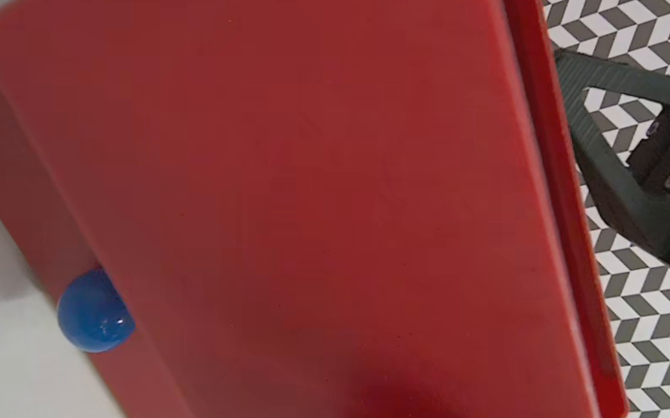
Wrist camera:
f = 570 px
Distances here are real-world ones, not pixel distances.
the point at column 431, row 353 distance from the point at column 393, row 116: 3.8 centimeters
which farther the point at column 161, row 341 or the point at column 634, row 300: the point at column 634, row 300
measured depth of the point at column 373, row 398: 10.3 centimeters
